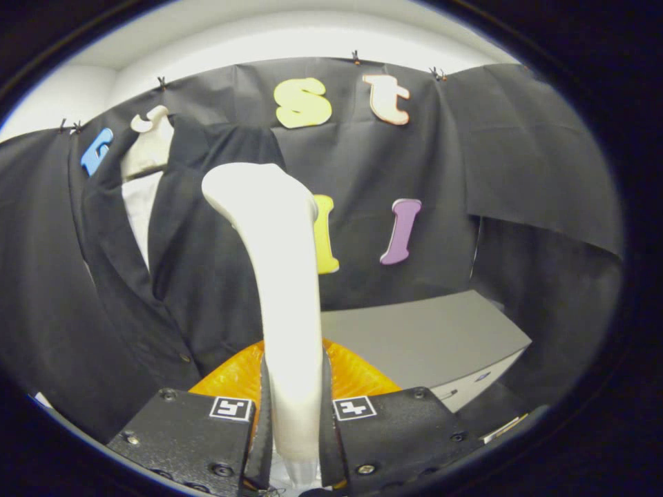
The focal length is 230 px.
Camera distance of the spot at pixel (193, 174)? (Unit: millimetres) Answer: About 246 millimetres.
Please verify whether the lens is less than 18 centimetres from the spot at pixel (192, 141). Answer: No.
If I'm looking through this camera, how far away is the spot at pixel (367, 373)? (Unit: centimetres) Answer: About 9.1 centimetres.
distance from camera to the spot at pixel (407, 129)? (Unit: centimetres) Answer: About 69.8 centimetres.
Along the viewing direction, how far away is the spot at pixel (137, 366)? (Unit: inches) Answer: About 11.6 inches.
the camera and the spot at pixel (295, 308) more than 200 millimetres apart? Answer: No.
